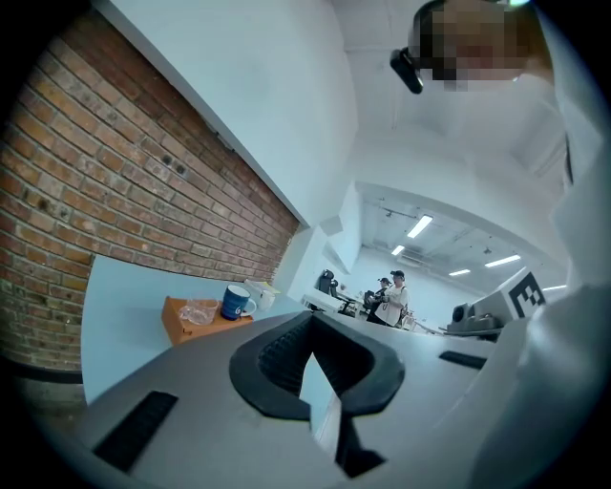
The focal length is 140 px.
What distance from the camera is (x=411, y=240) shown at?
3860 mm

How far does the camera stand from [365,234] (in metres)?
4.848

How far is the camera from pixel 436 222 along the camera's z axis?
8.569 feet

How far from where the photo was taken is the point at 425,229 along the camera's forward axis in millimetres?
3094

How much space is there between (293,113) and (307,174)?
43.2cm

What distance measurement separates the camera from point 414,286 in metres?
4.271

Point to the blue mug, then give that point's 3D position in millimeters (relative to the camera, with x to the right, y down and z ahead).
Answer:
[236,302], at (-203, 166, 365)

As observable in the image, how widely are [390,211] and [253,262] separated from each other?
3174 millimetres

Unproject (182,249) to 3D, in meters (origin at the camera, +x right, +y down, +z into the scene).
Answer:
(-0.590, 0.030, 0.552)

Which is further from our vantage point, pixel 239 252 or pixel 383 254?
pixel 383 254

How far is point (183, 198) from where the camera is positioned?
493 mm

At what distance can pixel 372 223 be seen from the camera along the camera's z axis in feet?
13.104

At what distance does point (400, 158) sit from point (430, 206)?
0.632 meters

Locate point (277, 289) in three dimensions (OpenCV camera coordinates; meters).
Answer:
(-0.289, 0.431, 1.285)

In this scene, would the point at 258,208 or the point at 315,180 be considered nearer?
the point at 258,208

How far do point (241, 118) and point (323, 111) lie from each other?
2.562ft

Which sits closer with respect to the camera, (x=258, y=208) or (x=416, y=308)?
(x=258, y=208)

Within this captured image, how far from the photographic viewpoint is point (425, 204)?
4.037 ft
